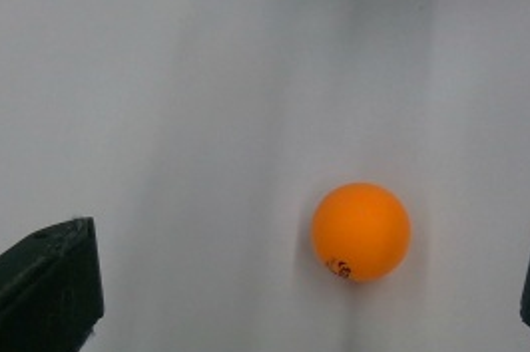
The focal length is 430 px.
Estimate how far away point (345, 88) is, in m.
0.221
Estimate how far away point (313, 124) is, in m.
0.219
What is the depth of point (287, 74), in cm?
23.0
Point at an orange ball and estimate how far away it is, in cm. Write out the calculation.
Location: (359, 223)
Edges: (311, 232), (409, 232)
Span in pixels = 409 - 311 = 98 px
Real span ~ 3.8 cm
Depth = focal length * real span / span in pixels = 430 * 3.8 / 98 = 16.7 cm
